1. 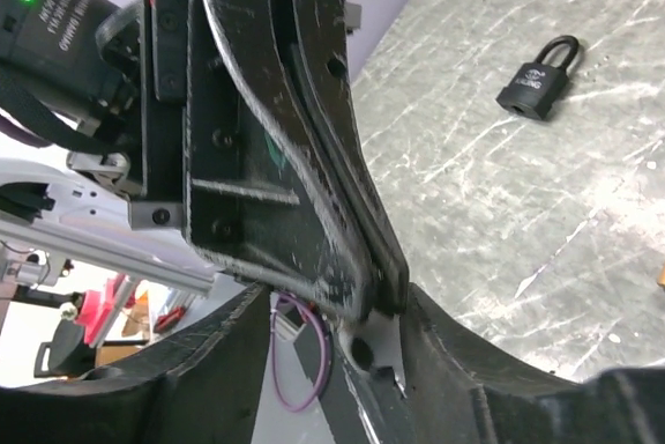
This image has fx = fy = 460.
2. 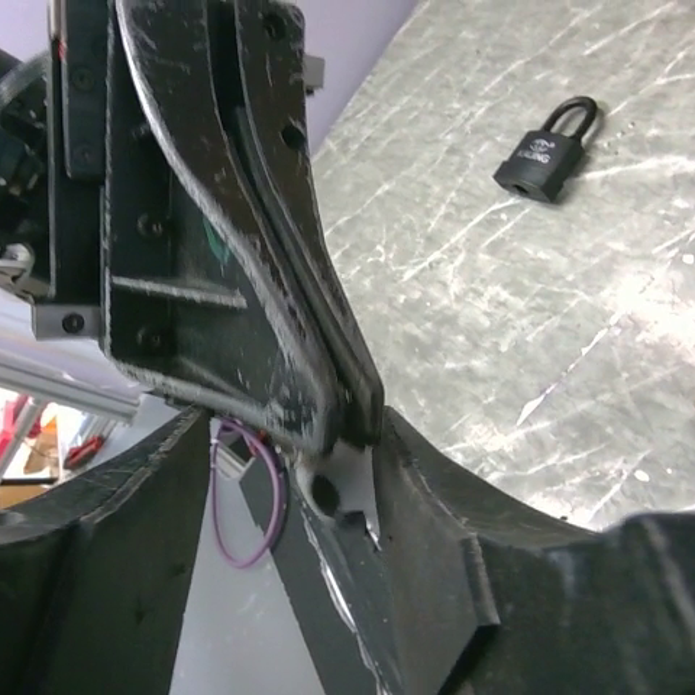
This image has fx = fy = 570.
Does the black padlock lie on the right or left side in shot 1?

right

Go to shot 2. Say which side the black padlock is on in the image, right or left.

right

